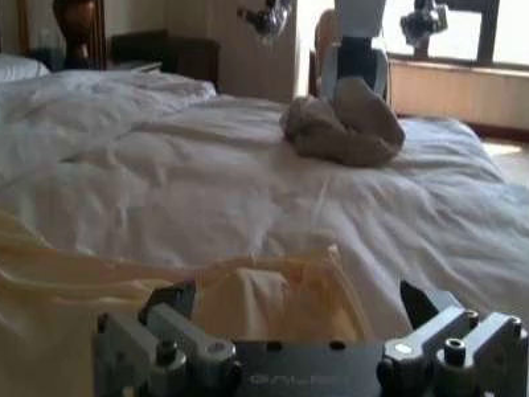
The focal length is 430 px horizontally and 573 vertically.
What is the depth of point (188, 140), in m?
1.24
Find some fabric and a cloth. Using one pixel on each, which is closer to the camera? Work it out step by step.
Fabric: pixel (150, 170), depth ≈ 98.4 cm
Cloth: pixel (319, 135), depth ≈ 116.7 cm
Comparison: 98.4 < 116.7
Answer: fabric
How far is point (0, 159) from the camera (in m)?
0.89
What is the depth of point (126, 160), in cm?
101.2
